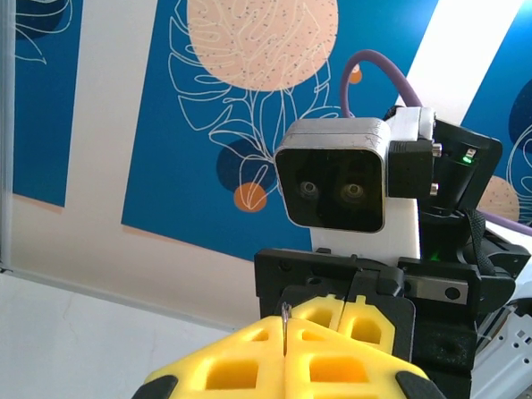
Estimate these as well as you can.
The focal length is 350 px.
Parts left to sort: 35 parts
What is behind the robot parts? A pale wall with decorated panels
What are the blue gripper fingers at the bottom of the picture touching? The gripper fingers are yellow, not blue, and they seem to be touching only each other.
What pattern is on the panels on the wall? They have pale outlines of leaves along with round shapes in peach, orange and dark blue.
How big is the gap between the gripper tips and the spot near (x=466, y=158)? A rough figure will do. approx. 16 centimeters
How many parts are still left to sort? There are 35 parts left to sort.
